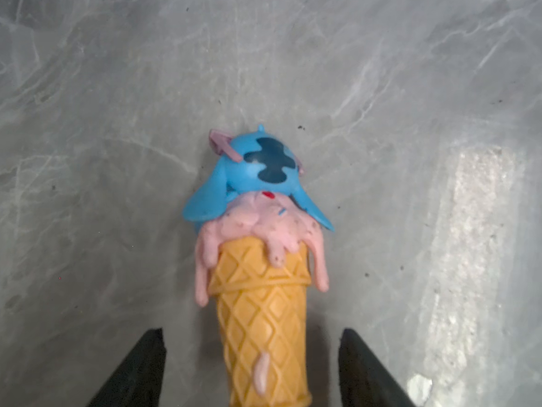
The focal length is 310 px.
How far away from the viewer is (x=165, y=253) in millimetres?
123

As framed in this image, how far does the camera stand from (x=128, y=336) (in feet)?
0.40

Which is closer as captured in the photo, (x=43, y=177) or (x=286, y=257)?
(x=286, y=257)

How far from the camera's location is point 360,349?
88 mm

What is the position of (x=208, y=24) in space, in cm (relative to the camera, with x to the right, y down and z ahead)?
(-2.8, -7.4, 12.8)

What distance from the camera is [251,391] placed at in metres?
0.08

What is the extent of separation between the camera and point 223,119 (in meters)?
0.12

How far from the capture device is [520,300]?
11.1 centimetres

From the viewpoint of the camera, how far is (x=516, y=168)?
4.46 inches

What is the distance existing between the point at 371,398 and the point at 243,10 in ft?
0.44

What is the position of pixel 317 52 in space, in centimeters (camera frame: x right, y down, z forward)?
(1.9, -5.8, 12.3)

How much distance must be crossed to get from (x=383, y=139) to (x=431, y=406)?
84 mm

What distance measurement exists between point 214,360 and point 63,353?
61 millimetres

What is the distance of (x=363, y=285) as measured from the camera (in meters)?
0.12

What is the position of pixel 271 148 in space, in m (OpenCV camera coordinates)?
(0.000, -0.017, 0.098)

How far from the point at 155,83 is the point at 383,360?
0.435 ft

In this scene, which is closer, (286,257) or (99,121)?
(286,257)

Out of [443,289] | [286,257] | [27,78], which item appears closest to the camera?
[286,257]

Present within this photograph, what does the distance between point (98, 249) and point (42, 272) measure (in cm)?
2.6

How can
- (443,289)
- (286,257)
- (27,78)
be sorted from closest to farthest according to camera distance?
(286,257) → (443,289) → (27,78)

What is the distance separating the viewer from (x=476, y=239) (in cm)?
11.3

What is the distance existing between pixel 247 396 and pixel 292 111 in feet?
0.29

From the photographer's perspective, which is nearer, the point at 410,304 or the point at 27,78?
the point at 410,304
